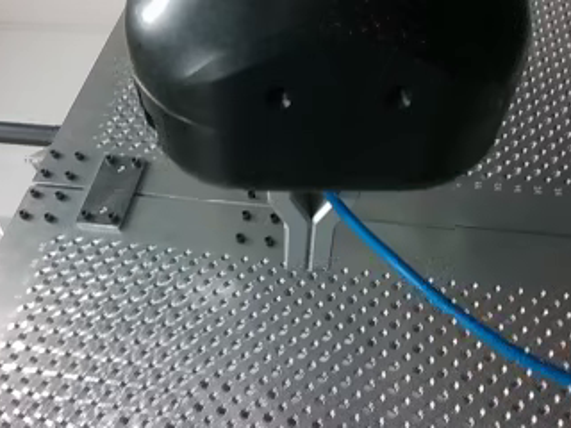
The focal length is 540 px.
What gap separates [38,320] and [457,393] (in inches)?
15.17

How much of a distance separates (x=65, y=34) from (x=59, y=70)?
0.625ft

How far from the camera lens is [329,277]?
0.525 metres

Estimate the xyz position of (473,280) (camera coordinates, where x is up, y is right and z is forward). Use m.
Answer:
(-0.063, 0.177, 0.515)

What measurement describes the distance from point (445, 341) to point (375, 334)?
60 millimetres

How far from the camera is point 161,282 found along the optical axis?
529 millimetres

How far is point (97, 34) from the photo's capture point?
1.915m

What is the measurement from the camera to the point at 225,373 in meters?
0.470

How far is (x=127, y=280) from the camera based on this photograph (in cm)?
53.1

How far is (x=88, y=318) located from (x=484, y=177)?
43.1 cm

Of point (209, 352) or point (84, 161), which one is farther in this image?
point (84, 161)

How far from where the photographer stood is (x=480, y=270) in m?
0.522

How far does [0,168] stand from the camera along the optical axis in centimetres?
160.4

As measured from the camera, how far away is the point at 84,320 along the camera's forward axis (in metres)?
0.506

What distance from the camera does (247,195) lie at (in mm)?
590

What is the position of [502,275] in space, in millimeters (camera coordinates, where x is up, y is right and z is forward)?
(-58, 204, 518)

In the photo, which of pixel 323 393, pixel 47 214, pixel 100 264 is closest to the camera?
pixel 323 393

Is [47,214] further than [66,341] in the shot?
Yes

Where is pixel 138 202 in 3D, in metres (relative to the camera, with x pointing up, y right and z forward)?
(0.013, -0.161, 0.589)

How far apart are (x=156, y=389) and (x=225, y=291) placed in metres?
0.110

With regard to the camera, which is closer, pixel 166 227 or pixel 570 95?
pixel 166 227

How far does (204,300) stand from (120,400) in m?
0.115

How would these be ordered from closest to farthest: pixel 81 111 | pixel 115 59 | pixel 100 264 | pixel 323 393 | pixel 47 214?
pixel 323 393, pixel 100 264, pixel 47 214, pixel 81 111, pixel 115 59
